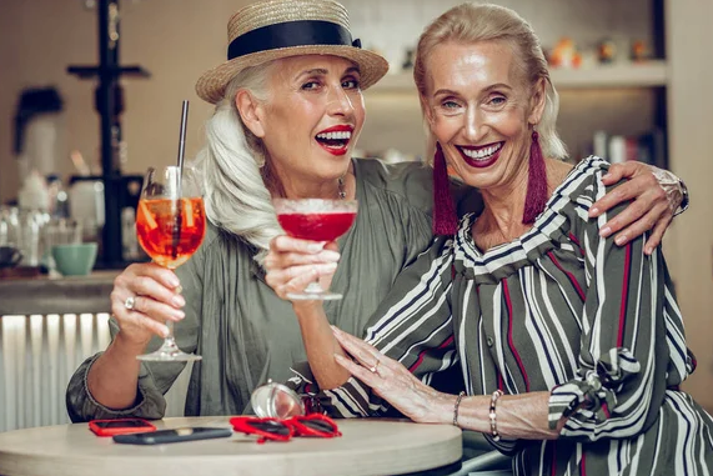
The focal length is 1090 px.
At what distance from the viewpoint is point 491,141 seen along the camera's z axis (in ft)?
7.26

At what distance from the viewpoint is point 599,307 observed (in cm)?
200

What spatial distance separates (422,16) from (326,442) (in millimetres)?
4612

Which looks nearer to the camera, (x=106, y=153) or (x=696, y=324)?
(x=106, y=153)

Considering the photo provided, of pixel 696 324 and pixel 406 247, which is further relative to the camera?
pixel 696 324

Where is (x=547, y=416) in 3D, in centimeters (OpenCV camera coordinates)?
(34, 32, 195)

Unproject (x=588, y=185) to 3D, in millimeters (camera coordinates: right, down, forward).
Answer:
(459, -104, 2156)

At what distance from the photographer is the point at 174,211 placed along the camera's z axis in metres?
1.81

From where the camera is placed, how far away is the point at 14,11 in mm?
7075

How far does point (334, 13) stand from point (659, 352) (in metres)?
1.09

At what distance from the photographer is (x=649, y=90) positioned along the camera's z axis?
5993mm

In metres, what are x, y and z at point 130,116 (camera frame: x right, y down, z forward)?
(-1.38, -0.74, 6.67)

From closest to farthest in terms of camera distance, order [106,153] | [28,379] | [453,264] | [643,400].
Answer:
[643,400] < [453,264] < [28,379] < [106,153]

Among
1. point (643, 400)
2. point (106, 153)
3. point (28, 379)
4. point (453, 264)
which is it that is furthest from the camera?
point (106, 153)

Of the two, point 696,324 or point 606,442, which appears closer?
point 606,442

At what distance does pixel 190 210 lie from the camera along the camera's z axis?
183cm

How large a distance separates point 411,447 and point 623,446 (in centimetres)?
59

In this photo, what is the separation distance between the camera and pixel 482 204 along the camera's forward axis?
2.64m

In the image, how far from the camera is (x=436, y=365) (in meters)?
2.37

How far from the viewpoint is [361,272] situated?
259cm

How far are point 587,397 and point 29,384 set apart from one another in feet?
6.10

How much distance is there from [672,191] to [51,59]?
5574 millimetres

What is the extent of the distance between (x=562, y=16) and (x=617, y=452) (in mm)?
4295
